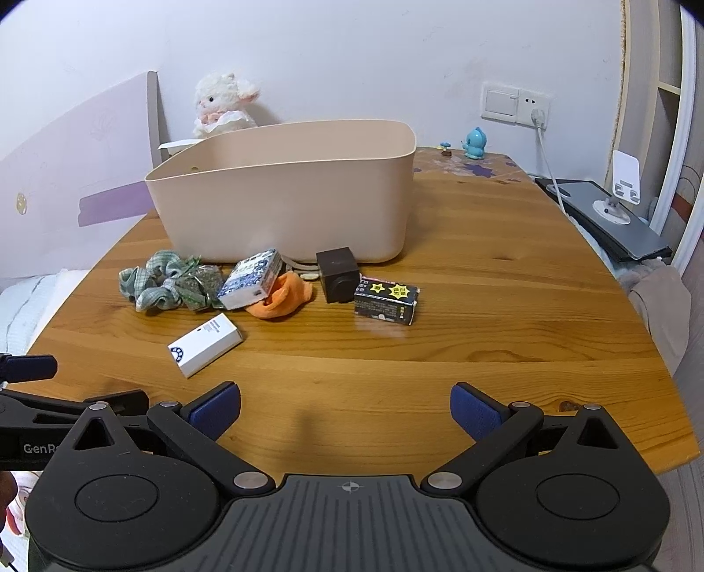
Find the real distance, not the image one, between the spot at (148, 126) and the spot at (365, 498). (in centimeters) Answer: 89.6 cm
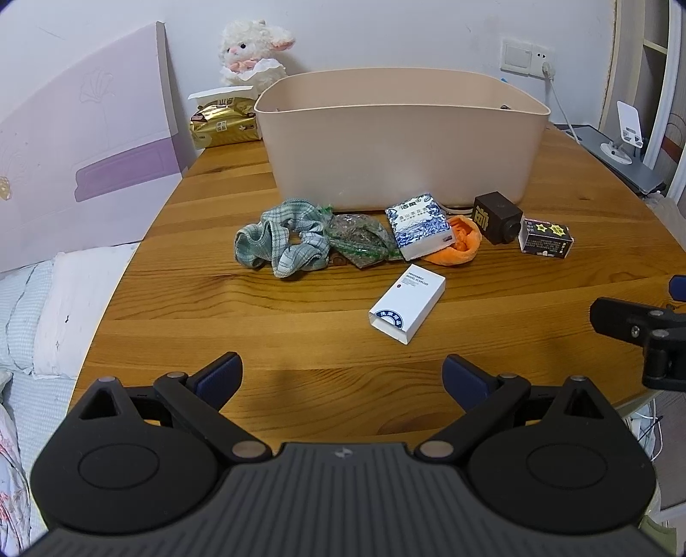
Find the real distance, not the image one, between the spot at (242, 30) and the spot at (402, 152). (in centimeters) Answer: 48.6 cm
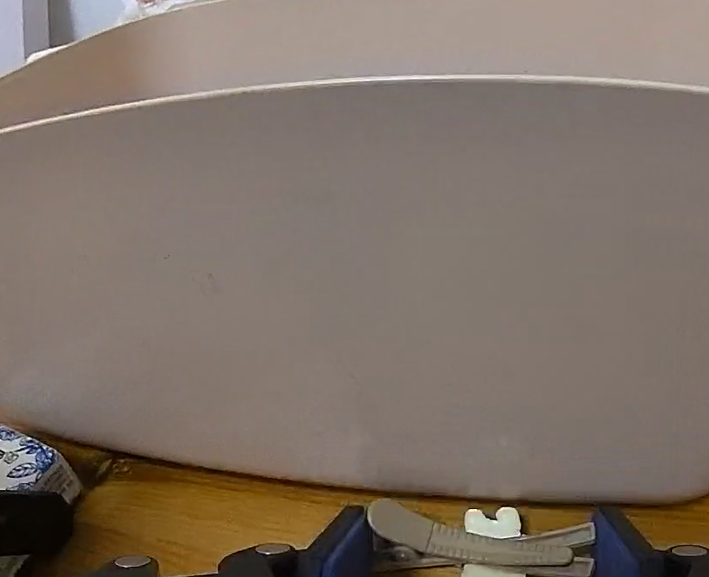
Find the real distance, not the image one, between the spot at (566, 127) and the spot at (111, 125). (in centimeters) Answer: 8.2 cm
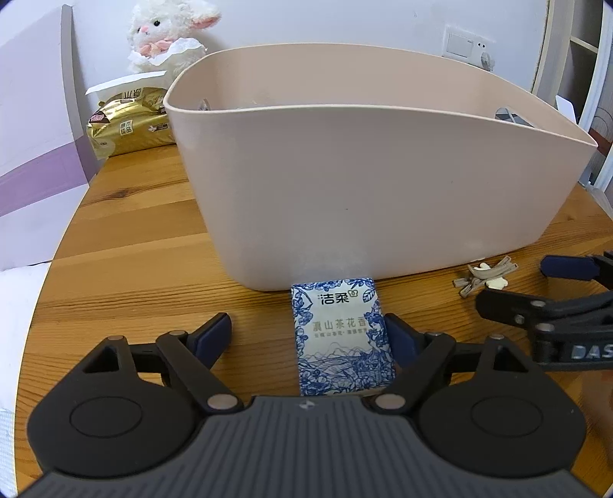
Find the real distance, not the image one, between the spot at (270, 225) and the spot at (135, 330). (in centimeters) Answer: 11.9 cm
